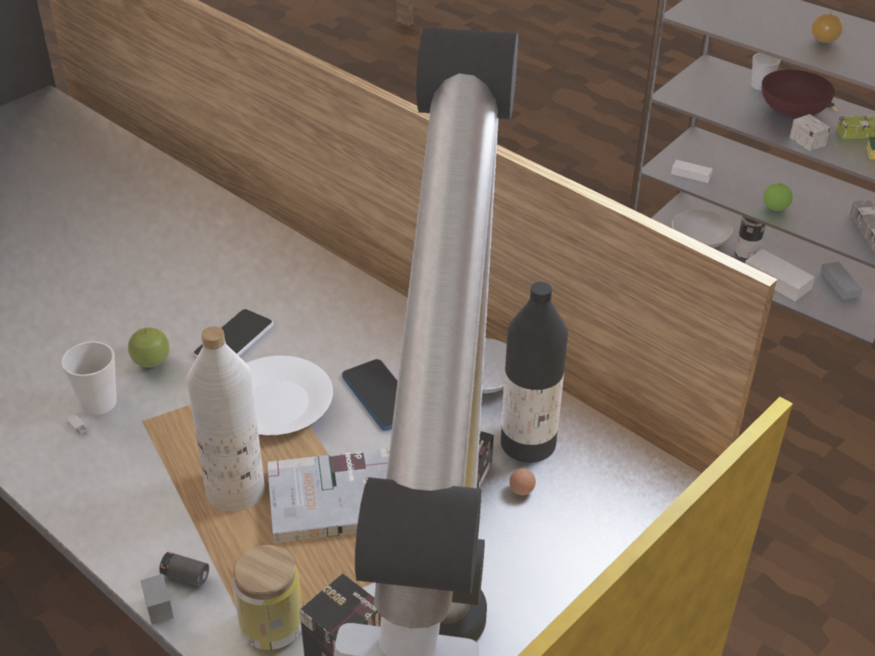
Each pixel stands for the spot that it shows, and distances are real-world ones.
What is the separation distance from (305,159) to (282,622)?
39.22 inches

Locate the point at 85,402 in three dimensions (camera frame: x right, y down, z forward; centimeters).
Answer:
(-55.9, 11.9, 190.9)

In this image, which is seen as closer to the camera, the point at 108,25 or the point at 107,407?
the point at 107,407

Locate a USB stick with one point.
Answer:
(76,423)

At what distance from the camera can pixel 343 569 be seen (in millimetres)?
1700

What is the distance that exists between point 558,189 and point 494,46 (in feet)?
2.26

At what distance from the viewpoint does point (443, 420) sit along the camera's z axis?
39.28 inches

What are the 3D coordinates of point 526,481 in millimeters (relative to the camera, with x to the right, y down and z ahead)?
(132, 228, 1785)

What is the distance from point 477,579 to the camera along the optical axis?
1.52 metres

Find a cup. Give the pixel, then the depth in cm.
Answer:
(92, 376), 186.3 cm

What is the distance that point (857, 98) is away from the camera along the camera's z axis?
417.8 cm

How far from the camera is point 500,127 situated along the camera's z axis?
13.131 ft

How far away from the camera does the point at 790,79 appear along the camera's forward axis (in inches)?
126.47

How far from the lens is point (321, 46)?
14.520ft

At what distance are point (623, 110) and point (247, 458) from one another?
270.5cm

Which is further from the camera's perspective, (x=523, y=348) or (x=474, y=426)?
(x=523, y=348)

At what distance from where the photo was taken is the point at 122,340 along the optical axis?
2068 mm

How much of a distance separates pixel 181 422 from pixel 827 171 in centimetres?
260.1

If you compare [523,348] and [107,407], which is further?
[107,407]
